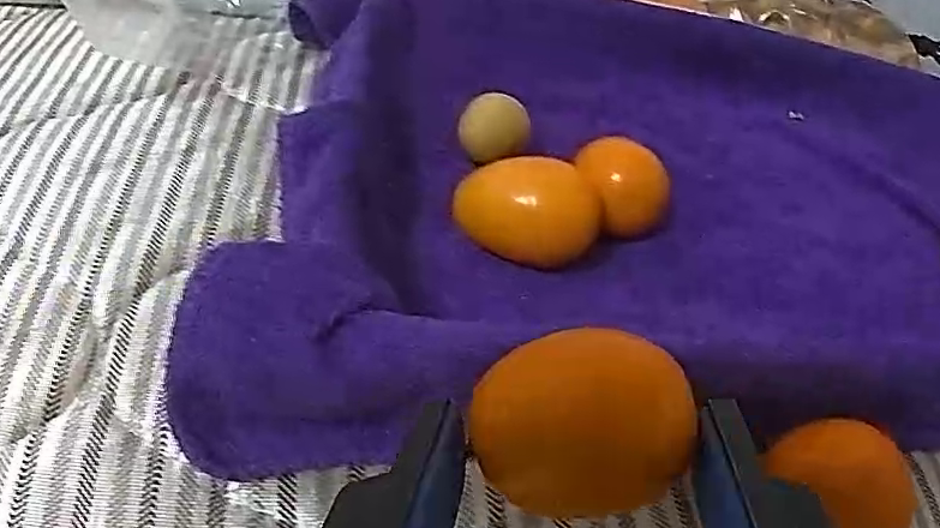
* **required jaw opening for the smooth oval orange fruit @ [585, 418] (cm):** 3.5
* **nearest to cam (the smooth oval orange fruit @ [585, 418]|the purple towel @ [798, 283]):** smooth oval orange fruit
